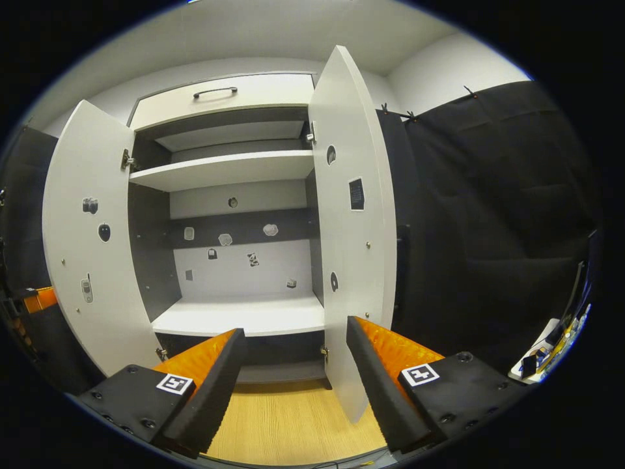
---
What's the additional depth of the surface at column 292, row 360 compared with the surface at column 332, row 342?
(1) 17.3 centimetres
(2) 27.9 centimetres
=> (1)
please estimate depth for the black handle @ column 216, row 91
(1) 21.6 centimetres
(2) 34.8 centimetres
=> (2)
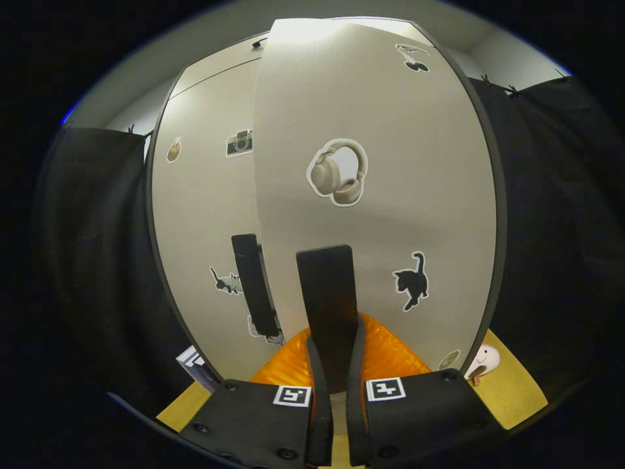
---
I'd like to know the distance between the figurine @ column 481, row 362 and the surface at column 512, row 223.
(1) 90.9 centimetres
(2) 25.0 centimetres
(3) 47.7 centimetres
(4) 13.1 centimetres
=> (3)
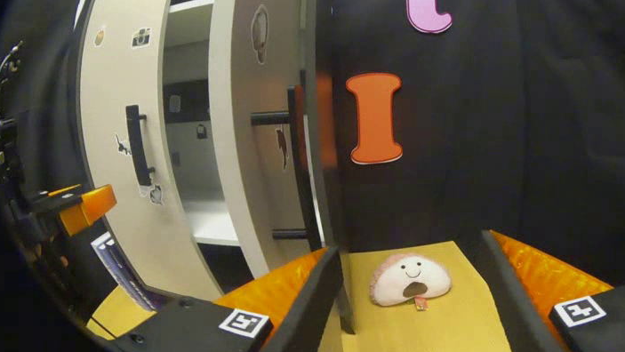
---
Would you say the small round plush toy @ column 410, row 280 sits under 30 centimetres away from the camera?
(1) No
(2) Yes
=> (1)
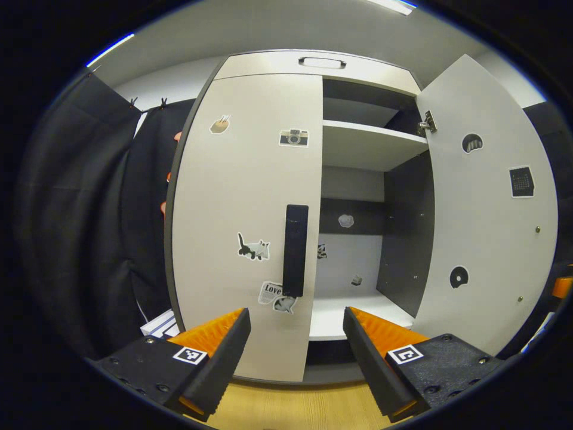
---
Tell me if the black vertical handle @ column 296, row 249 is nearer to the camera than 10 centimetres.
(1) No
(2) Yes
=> (1)
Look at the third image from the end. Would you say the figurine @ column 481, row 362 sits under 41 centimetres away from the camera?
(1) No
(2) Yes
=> (2)
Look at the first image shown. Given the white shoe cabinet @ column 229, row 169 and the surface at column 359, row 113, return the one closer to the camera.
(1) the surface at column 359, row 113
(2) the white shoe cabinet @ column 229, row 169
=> (1)
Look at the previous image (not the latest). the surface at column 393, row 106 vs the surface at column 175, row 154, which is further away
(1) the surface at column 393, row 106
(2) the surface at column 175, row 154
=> (1)
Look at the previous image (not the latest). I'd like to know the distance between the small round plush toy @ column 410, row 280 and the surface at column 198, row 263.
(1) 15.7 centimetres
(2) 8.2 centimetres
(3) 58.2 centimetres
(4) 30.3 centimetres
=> (4)
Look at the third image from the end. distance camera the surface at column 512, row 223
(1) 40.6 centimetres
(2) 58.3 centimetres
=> (1)
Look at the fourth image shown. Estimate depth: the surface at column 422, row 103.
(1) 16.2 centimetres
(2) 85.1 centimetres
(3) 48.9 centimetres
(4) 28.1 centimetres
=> (4)
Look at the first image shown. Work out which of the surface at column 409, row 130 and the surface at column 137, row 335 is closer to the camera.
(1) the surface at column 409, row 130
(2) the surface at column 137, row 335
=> (2)
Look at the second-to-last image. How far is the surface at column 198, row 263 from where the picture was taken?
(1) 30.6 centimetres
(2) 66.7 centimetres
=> (1)
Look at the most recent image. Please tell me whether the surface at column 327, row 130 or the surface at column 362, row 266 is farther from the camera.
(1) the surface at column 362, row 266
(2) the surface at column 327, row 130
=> (1)
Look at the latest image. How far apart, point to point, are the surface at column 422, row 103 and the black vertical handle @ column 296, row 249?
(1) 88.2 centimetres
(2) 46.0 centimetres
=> (2)
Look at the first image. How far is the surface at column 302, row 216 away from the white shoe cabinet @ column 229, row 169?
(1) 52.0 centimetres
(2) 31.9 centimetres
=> (2)
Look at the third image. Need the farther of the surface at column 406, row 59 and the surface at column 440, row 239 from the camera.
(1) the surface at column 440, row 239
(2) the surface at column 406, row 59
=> (1)
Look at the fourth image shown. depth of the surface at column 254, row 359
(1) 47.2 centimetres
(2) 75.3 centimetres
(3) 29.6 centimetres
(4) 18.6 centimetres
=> (3)
